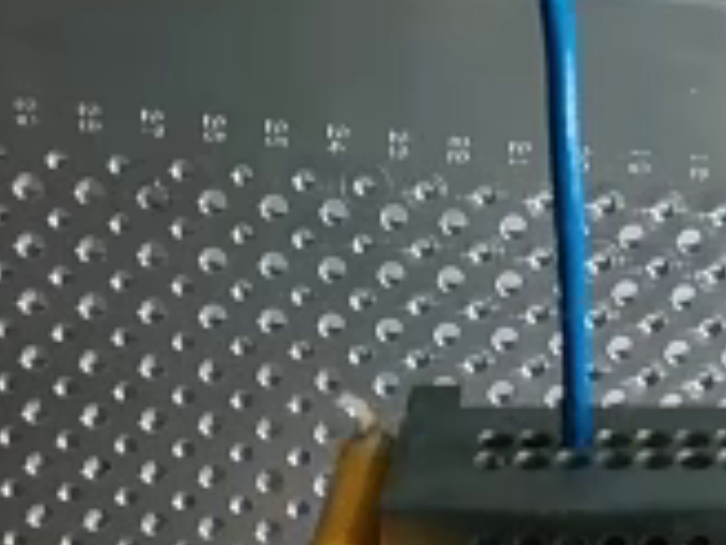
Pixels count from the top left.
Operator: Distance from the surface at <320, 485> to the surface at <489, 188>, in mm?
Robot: 126 mm
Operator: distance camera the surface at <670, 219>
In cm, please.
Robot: 43.6 cm
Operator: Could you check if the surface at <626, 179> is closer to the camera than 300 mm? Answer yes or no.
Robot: No
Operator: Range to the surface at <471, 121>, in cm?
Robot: 43.8 cm
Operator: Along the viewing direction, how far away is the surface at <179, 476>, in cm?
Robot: 49.1 cm
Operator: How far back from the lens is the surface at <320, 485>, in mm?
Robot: 486 mm
